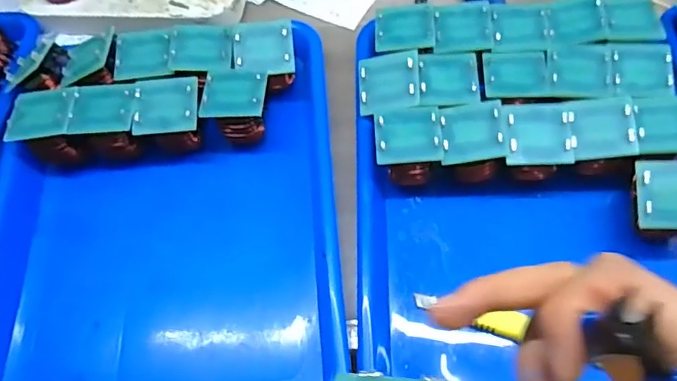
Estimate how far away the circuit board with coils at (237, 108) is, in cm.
38.8
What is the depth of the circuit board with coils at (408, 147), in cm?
37.0
